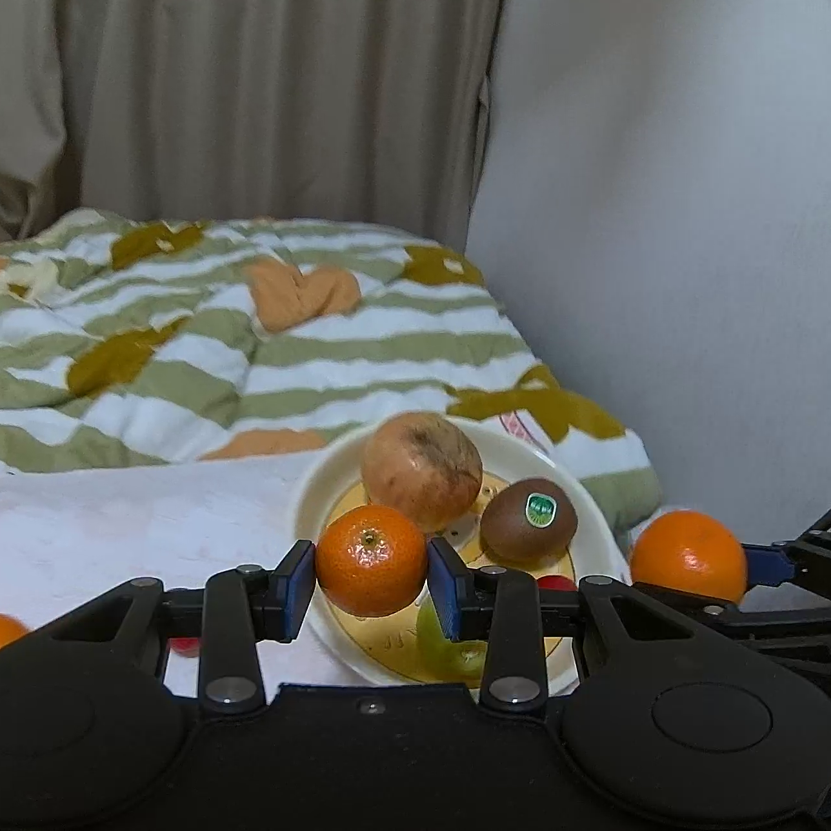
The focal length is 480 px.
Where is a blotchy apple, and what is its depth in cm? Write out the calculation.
Position in the image: (422, 470)
Opposite edges: (367, 437), (476, 499)
Apparent size = √((476 − 367)² + (499 − 437)²) = 125 px
Physical size ≈ 7.1 cm
Distance = focal length × physical size / apparent size = 480 × 7.1 / 125 = 27.3 cm
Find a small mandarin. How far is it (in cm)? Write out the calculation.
Position in the image: (370, 560)
Opposite edges: (372, 504), (372, 617)
Apparent size = 617 − 504 = 113 px
Physical size ≈ 3.5 cm
Distance = focal length × physical size / apparent size = 480 × 3.5 / 113 = 14.9 cm
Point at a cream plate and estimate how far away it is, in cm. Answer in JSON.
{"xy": [309, 502], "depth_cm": 27.5}
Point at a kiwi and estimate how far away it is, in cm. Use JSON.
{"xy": [528, 522], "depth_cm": 26.7}
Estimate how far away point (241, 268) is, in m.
0.85
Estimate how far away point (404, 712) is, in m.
0.06
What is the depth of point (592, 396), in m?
0.90
